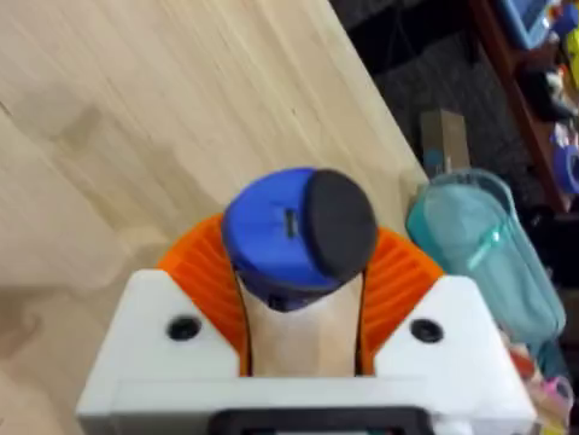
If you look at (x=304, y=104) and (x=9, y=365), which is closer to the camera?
(x=9, y=365)

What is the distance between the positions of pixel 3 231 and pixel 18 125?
0.032 m

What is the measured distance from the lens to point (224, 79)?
173 mm

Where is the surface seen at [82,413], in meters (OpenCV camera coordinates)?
(-0.044, 0.041, 0.094)

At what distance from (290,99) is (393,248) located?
85mm

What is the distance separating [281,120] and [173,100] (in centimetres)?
5.3

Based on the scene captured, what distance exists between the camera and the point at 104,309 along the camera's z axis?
0.525ft

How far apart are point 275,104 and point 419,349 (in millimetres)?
123

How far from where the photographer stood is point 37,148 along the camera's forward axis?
0.135 m

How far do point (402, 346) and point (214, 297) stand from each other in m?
0.054

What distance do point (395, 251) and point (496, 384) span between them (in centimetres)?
5.8

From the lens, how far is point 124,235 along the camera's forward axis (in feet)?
0.523

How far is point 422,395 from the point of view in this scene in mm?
98

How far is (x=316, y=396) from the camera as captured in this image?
0.096m

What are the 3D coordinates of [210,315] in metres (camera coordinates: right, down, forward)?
(-0.022, 0.027, 0.121)

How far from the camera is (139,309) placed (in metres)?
0.120

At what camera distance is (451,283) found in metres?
0.133

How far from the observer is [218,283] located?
0.135 metres

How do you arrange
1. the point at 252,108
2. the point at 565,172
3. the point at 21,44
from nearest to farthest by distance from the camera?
the point at 21,44 → the point at 252,108 → the point at 565,172

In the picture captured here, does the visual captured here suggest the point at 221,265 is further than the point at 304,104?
No

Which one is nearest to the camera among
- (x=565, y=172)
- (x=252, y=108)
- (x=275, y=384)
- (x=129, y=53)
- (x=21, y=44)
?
(x=275, y=384)

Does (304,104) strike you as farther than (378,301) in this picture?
Yes

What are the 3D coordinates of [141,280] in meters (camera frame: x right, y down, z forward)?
(-0.043, 0.019, 0.130)
